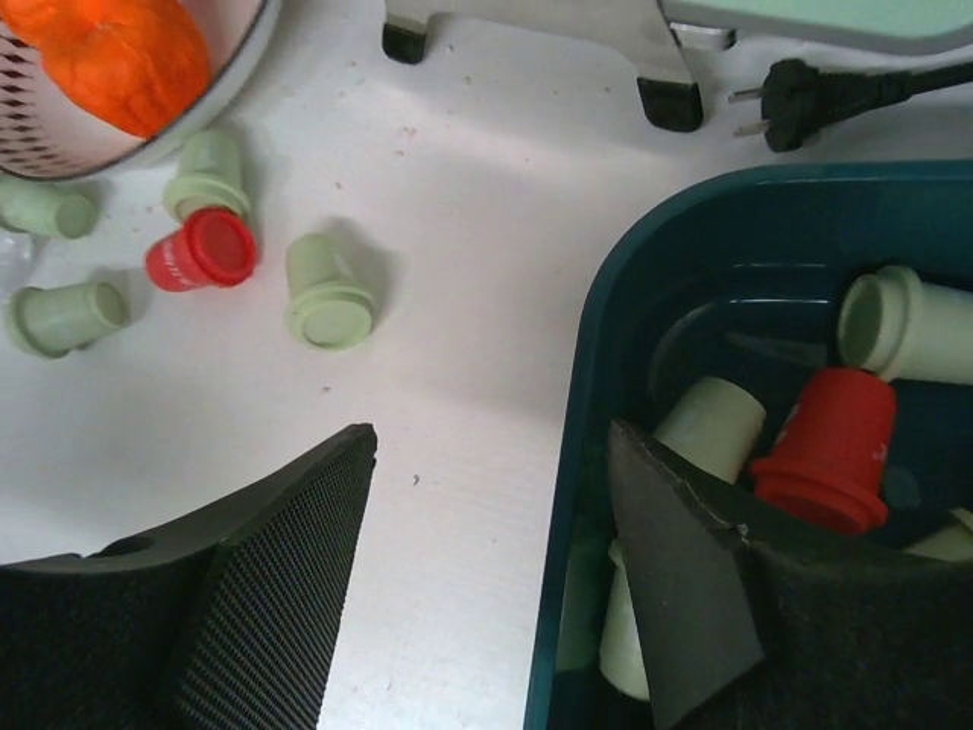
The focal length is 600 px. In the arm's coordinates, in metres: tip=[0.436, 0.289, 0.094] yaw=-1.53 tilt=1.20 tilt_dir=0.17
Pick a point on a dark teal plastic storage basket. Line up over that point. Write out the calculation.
Dark teal plastic storage basket: at (745, 262)
Going straight down, the gripper lands at: (542, 477)
Gap right in the picture ≈ 0.076 m
Gap up in the picture ≈ 0.062 m
Picture right, in the arm's axes = (cos(yaw), sin(yaw)) = (cos(-1.53), sin(-1.53)) = (0.041, -0.999)
Picture up, in the arm's axes = (-sin(yaw), cos(yaw)) = (0.999, 0.041)
Move = gap right * picture right + gap up * picture up = 0.076 * (0.041, -0.999) + 0.062 * (0.999, 0.041) = (0.065, -0.073) m
New position = tip + move = (0.436, 0.289) + (0.065, -0.073) = (0.501, 0.216) m
Length of the move = sqrt(0.065^2 + (-0.073)^2) = 0.098 m
Lined up already (within 0.02 m)? 0.098 >= 0.02, so no
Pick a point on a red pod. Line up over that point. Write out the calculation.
Red pod: at (210, 251)
Going straight down, the gripper lands at: (542, 477)
Gap right in the picture ≈ -0.136 m
Gap up in the picture ≈ 0.098 m
Picture right, in the arm's axes = (cos(yaw), sin(yaw)) = (cos(-1.53), sin(-1.53)) = (0.041, -0.999)
Picture up, in the arm's axes = (-sin(yaw), cos(yaw)) = (0.999, 0.041)
Move = gap right * picture right + gap up * picture up = -0.136 * (0.041, -0.999) + 0.098 * (0.999, 0.041) = (0.092, 0.140) m
New position = tip + move = (0.436, 0.289) + (0.092, 0.140) = (0.528, 0.429) m
Length of the move = sqrt(0.092^2 + 0.140^2) = 0.168 m
Lined up already (within 0.02 m)? 0.168 >= 0.02, so no
